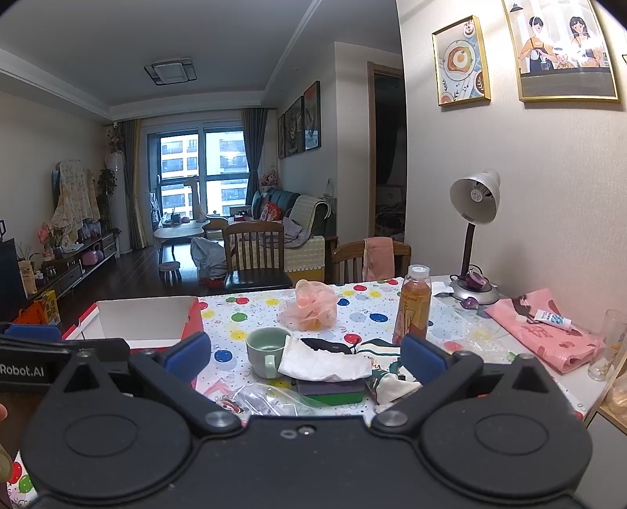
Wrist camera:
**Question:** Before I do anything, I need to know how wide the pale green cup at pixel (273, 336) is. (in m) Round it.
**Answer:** Roughly 0.06 meters.

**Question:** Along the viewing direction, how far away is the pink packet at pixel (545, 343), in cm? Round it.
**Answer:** Estimated at 49 centimeters.

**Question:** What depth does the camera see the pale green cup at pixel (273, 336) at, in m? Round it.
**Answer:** 0.55 meters, roughly.

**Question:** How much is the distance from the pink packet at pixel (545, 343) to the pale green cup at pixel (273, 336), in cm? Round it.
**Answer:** Roughly 61 centimeters.

